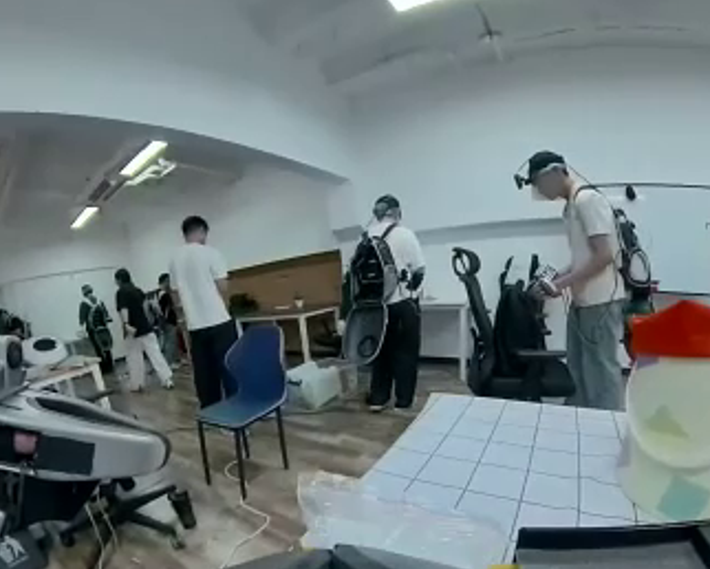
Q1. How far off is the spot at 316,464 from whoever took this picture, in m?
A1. 1.75

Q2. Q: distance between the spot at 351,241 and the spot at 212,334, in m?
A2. 2.10

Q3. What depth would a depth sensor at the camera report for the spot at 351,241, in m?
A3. 4.10

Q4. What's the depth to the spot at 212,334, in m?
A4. 2.55

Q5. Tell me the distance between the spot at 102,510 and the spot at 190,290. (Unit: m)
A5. 1.82

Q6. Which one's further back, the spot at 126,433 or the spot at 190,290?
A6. spot at 190,290

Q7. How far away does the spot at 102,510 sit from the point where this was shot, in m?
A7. 0.95

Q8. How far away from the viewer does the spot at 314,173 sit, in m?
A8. 3.55

